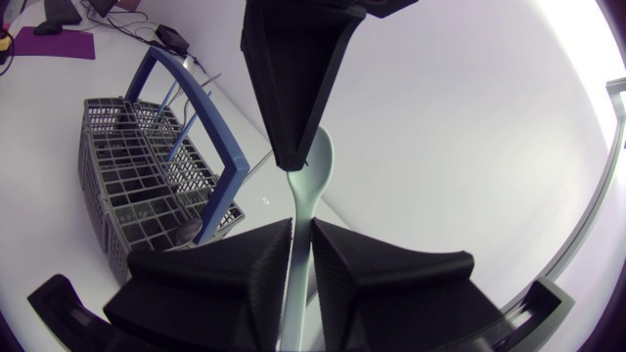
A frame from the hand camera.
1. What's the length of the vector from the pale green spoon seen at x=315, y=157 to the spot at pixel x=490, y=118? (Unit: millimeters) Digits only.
747
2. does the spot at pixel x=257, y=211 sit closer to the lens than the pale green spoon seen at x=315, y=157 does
no
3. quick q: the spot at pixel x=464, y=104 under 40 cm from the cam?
no
